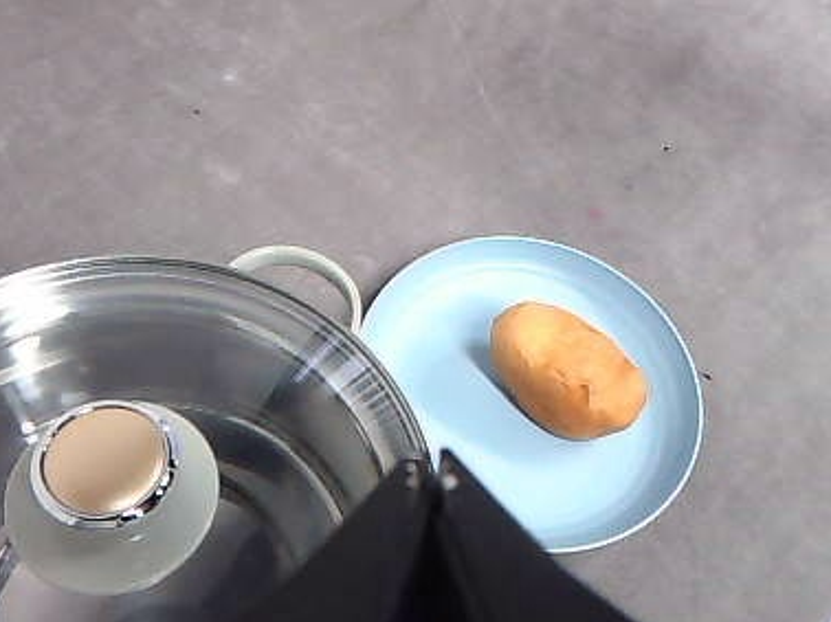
[request] If a bug swapped left and right in a detector, which object would it wrongly call the right one, the potato or the lid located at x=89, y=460?
[reply] the lid
[request] If the lid is ranked as more distant from the camera than the potato, is that ranking correct or wrong?
[reply] wrong
[request] Making a collage where they overlap and the real depth order is kept, which of the potato or the lid goes behind?
[reply] the potato
[request] If the lid were pulled directly toward the potato, would it move to the right or left in the image?
[reply] right
[request] Pushing the plate located at x=581, y=493 rightward: does that bring it nearer the image centre?
[reply] no
